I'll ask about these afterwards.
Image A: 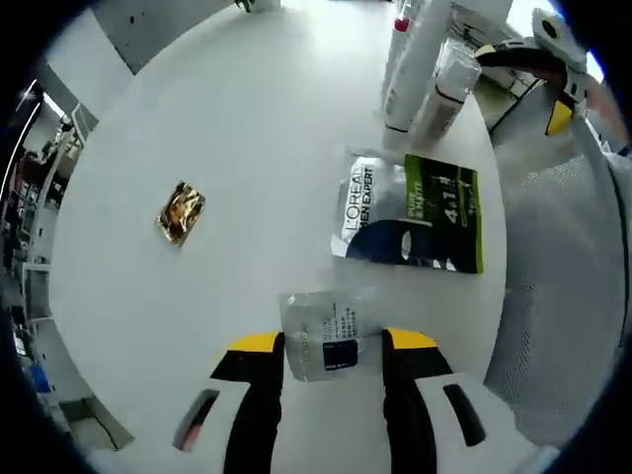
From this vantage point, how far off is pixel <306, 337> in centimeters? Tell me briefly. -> It's 12.1 cm away.
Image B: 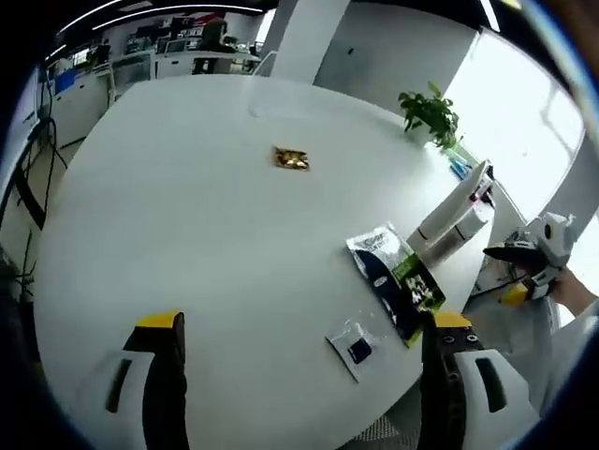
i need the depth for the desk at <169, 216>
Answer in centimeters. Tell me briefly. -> Depth: 19.2 cm.
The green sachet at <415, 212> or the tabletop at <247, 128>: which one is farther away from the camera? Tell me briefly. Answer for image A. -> It would be the tabletop.
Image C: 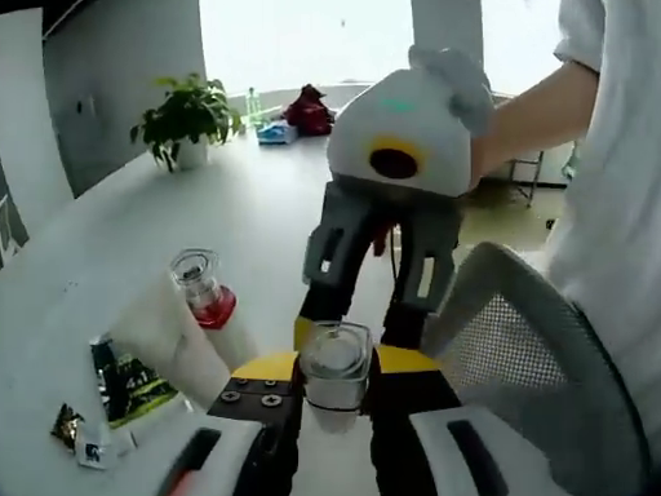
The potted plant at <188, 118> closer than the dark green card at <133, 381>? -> no
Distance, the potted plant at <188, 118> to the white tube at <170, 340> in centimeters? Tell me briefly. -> That's roughly 81.6 cm.
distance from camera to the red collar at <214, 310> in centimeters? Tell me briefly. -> It's roughly 18.7 cm from the lens.
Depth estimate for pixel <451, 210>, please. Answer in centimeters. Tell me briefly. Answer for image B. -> Estimated at 21.7 cm.
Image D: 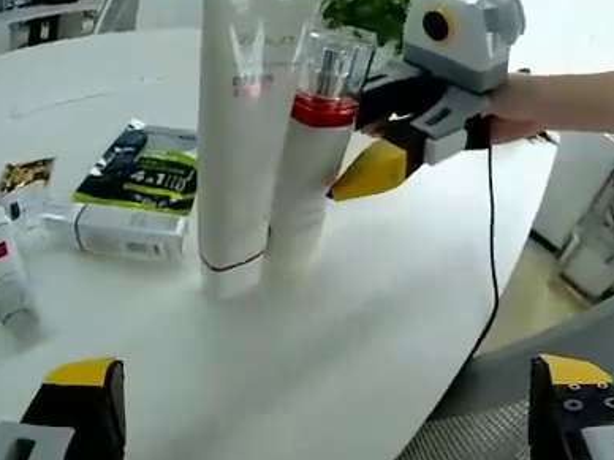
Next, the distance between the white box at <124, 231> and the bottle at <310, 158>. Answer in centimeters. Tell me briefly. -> Somewhere around 13.8 cm.
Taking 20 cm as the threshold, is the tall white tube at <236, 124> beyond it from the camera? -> no
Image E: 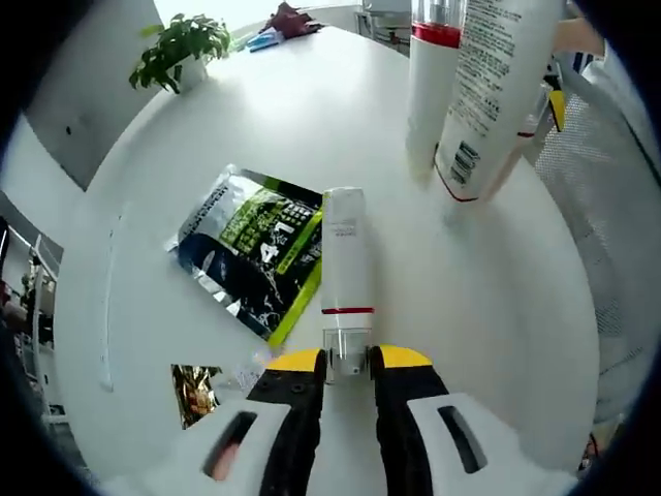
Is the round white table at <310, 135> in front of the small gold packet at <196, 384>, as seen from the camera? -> no
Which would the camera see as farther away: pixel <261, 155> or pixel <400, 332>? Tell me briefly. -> Pixel <261, 155> is the more distant one.
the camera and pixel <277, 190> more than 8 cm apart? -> yes
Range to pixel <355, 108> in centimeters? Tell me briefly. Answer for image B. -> That's 85.6 cm.
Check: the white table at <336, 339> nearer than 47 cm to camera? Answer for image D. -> yes
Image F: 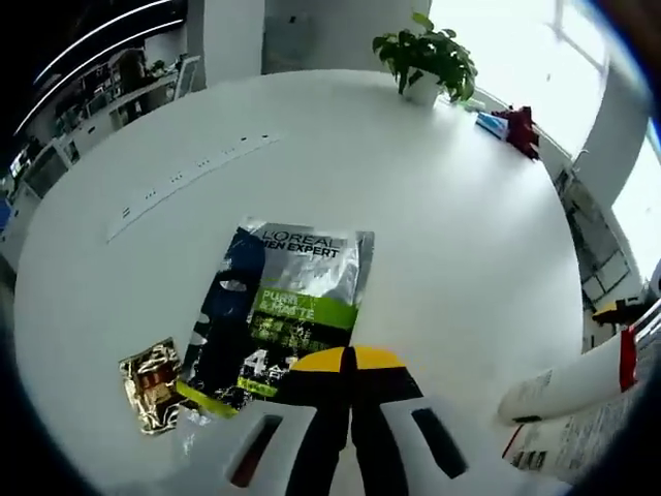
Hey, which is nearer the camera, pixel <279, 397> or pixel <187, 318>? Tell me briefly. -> Looks like pixel <279, 397>.
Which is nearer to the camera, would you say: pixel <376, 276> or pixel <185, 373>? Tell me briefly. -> Pixel <185, 373> is nearer the lens.
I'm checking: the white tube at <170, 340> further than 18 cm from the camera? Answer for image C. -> no
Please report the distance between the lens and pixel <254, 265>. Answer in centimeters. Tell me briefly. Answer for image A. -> Maybe 18.3 cm.
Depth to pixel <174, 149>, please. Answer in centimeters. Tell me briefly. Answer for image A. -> Close to 23.1 cm.
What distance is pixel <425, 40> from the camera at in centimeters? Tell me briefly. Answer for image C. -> Depth: 162.5 cm.
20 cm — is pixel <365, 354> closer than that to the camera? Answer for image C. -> yes
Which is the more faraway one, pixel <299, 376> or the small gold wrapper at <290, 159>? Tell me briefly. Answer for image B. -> My answer is the small gold wrapper at <290, 159>.
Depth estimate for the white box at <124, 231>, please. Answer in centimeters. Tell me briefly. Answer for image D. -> The camera is 20.8 cm from the white box at <124, 231>.
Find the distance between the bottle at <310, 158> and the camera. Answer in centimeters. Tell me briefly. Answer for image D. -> It's about 18.1 cm away.
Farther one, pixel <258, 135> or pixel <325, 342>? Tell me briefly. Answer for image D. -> Pixel <325, 342> is further away.
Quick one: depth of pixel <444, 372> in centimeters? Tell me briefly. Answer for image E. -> 11.3 cm from the camera.
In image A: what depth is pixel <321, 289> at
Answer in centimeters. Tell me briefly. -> I'd estimate 17.4 cm.
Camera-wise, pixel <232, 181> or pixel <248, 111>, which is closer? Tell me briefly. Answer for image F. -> It looks like pixel <232, 181> is nearer.
